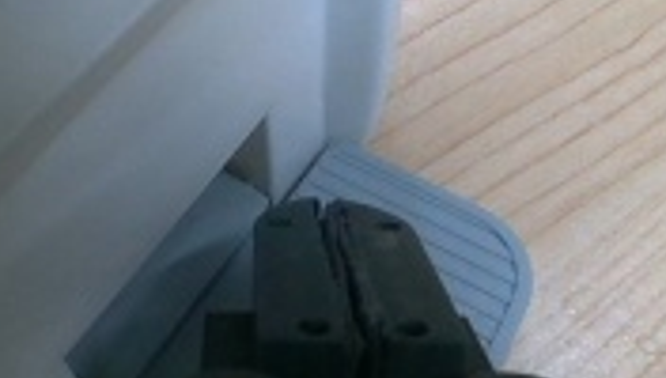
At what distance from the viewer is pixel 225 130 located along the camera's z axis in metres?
0.099

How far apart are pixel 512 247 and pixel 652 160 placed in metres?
0.043

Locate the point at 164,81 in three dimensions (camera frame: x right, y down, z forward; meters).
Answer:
(-0.017, -0.011, 0.082)

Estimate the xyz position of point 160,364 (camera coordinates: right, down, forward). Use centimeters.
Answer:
(-1.9, 1.9, 8.8)

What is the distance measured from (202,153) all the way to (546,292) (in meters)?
0.060

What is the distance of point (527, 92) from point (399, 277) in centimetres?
7.4

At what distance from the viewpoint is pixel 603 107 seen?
0.146 meters

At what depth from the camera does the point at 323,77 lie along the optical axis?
0.115m

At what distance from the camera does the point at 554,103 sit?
0.147m

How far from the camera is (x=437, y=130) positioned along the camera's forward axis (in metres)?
0.143

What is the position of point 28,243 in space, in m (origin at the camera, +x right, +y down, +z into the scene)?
(-0.029, 0.005, 0.075)

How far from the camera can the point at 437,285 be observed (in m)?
0.083

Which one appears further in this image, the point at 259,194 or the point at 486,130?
the point at 486,130

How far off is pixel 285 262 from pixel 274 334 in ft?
0.045

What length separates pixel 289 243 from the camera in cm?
9.0

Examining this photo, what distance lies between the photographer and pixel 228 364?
78 mm

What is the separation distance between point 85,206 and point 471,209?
0.050 meters

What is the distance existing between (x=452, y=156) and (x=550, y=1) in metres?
0.041

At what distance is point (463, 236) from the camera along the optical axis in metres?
0.105
